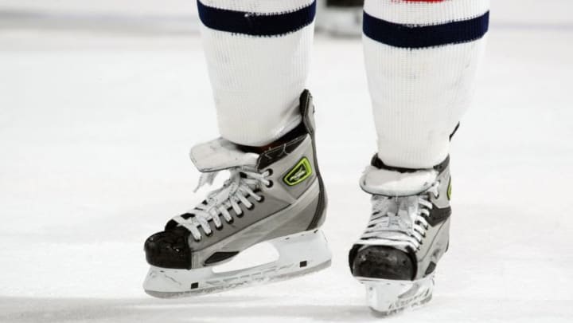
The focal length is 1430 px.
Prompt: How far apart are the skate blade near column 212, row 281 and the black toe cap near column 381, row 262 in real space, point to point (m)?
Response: 0.278 metres

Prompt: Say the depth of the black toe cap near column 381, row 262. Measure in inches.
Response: 78.1 inches

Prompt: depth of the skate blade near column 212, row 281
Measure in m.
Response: 2.116 metres

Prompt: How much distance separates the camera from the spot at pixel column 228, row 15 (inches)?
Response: 81.8 inches

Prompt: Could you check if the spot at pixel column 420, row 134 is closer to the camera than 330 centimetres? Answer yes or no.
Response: Yes

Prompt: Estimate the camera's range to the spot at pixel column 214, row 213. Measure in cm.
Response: 213.0 centimetres

